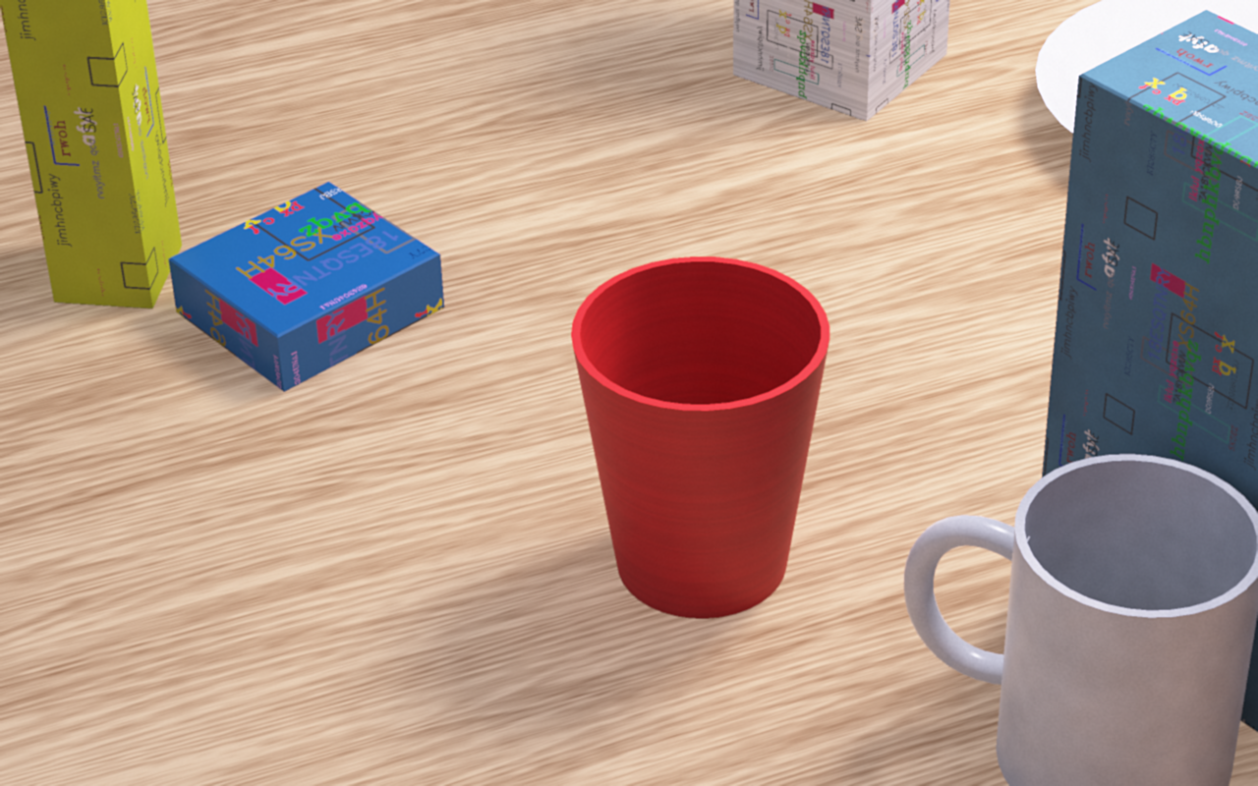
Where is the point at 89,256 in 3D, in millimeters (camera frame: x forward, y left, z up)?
(1110, 216, 54)

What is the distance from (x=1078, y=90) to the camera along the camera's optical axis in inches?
33.75

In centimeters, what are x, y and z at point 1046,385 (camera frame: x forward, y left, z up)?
(107.1, -16.1, 0.3)

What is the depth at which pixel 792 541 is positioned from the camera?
3.287 feet

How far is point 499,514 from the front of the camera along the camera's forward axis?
1.017m

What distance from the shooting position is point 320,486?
1.032 meters

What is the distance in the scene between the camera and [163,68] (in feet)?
4.174

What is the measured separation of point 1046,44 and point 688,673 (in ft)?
1.341

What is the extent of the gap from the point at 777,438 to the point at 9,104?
19.24 inches

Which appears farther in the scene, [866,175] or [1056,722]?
[866,175]

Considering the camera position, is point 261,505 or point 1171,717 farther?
point 261,505

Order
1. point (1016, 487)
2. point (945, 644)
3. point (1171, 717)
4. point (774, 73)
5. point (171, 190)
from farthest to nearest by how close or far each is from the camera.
point (774, 73) > point (171, 190) > point (1016, 487) > point (945, 644) > point (1171, 717)

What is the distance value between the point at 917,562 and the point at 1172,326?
0.111 m

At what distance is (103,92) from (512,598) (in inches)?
10.19

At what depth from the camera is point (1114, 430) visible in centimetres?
91.2

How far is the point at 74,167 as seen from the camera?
1.084 meters

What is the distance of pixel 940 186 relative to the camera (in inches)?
46.54
